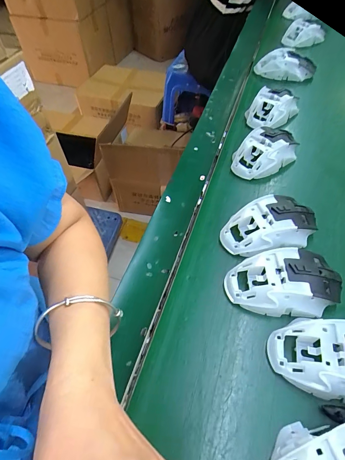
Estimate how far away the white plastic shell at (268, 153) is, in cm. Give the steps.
Edges: (232, 155), (296, 155)
Physical size ~ 9.4 cm
Size in pixels = 296 - 232 = 64 px
Focal length ~ 290 px
Depth = focal length * physical size / size in pixels = 290 * 9.4 / 64 = 42.6 cm
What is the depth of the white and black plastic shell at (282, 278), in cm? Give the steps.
Edges: (223, 281), (342, 284)
Physical size ~ 12.3 cm
Size in pixels = sqrt((342 - 223)**2 + (284 - 281)**2) = 119 px
Depth = focal length * physical size / size in pixels = 290 * 12.3 / 119 = 30.0 cm
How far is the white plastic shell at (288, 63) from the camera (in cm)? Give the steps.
Edges: (254, 65), (315, 70)
Physical size ~ 12.2 cm
Size in pixels = sqrt((315 - 254)**2 + (70 - 65)**2) = 61 px
Depth = focal length * physical size / size in pixels = 290 * 12.2 / 61 = 58.0 cm
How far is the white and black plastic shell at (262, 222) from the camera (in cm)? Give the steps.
Edges: (219, 236), (315, 219)
Physical size ~ 11.7 cm
Size in pixels = sqrt((315 - 219)**2 + (236 - 219)**2) = 97 px
Depth = focal length * physical size / size in pixels = 290 * 11.7 / 97 = 35.0 cm
